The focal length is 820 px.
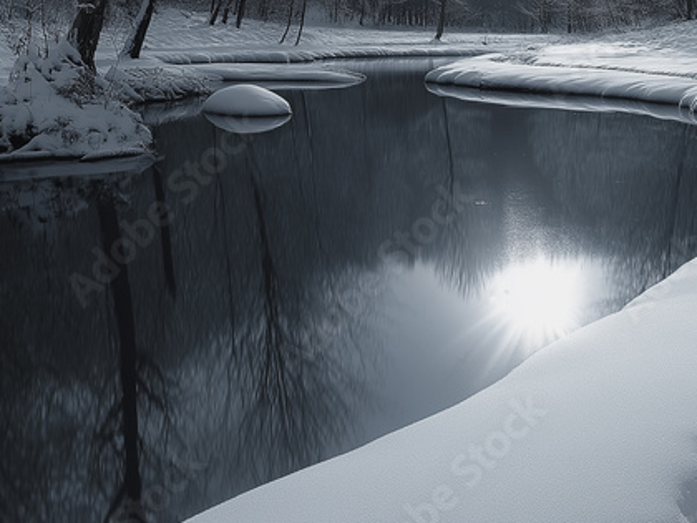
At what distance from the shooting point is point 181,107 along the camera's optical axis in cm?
1769

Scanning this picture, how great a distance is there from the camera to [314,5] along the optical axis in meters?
54.6

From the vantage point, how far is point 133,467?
4356mm

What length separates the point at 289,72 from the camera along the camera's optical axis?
2079cm

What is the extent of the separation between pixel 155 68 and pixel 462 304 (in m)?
13.3

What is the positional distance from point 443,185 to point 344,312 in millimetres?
4334

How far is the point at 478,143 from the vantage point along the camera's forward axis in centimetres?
1278

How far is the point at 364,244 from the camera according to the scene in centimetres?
790

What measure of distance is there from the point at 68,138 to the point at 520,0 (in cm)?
6354

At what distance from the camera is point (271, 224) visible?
8689mm

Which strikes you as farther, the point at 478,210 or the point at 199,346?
the point at 478,210

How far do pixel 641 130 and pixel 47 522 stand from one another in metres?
10.8

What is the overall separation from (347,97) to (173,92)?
3743 mm

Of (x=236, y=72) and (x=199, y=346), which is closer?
(x=199, y=346)

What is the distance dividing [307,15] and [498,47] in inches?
744

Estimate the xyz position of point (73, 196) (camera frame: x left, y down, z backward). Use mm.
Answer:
(2930, -760, -9986)

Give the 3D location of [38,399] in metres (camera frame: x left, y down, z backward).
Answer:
(1.63, 0.73, -5.09)

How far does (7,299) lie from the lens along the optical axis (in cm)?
669

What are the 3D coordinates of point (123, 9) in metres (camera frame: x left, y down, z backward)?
(7.90, -9.25, -31.71)

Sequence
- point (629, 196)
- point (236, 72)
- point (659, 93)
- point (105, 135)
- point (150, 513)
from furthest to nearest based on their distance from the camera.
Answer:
point (236, 72) → point (659, 93) → point (105, 135) → point (629, 196) → point (150, 513)

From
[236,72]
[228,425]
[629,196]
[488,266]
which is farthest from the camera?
[236,72]

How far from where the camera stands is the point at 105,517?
398 cm

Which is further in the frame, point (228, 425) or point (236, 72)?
point (236, 72)
